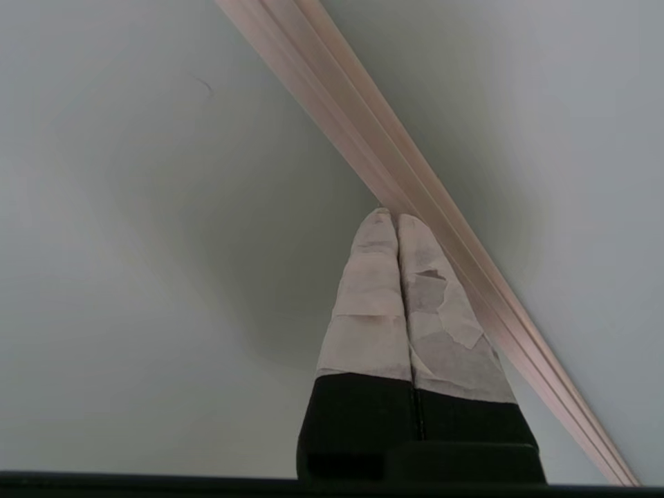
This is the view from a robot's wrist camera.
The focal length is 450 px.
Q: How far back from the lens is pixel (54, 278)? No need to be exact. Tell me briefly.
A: In camera coordinates, pixel (54, 278) has a depth of 192 mm.
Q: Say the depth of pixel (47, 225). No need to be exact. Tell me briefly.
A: The distance from the camera to pixel (47, 225) is 189 mm.
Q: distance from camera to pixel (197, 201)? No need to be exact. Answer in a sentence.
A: Seen from the camera, pixel (197, 201) lies at a depth of 192 mm.
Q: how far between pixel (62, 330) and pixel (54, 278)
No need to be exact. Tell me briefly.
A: From pixel (62, 330) to pixel (54, 278) it is 24 mm.
